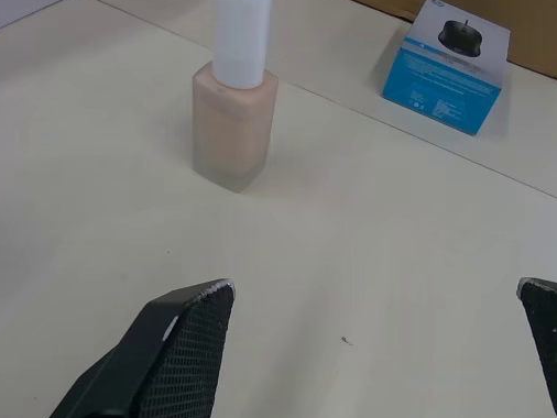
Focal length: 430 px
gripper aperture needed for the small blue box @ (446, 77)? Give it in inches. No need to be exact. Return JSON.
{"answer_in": 3}

